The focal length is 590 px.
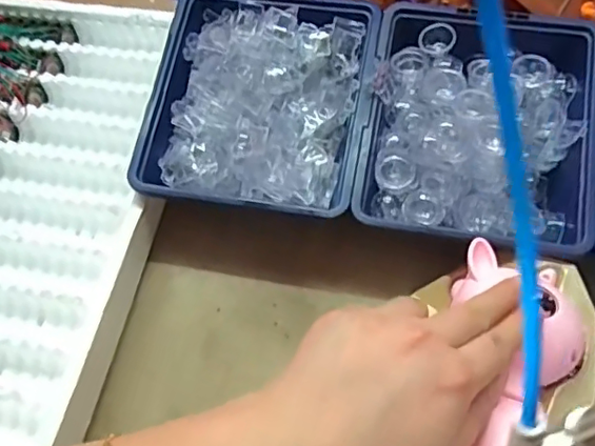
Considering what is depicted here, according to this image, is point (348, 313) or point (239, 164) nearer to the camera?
point (348, 313)

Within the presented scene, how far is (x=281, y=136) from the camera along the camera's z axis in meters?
0.400

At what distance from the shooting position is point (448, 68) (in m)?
0.396

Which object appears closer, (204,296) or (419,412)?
(419,412)

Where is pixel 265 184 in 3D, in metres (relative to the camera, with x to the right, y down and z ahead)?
(-0.020, -0.025, 0.381)

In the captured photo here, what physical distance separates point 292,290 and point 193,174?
0.339ft

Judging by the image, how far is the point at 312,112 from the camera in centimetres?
41.0

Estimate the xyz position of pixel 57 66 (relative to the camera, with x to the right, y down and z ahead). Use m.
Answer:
(-0.190, -0.123, 0.474)

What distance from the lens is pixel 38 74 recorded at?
0.461 metres

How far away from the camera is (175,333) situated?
1.263 feet

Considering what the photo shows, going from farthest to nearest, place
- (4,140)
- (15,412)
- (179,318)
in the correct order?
(4,140)
(179,318)
(15,412)

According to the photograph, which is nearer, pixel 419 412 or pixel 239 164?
pixel 419 412

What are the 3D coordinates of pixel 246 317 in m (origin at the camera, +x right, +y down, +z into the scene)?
(-0.034, 0.063, 0.393)

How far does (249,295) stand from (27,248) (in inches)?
5.87

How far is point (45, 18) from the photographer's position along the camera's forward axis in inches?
19.10

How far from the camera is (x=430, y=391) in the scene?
0.761 feet

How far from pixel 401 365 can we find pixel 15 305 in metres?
0.269

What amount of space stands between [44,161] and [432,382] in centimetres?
32.5

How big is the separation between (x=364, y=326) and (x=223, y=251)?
0.610 ft

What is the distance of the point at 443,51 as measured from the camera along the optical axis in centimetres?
40.5

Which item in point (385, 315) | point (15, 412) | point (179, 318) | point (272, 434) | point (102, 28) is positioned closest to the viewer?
point (272, 434)

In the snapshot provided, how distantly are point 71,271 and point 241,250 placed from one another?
0.376ft

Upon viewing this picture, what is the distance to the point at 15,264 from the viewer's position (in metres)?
0.401
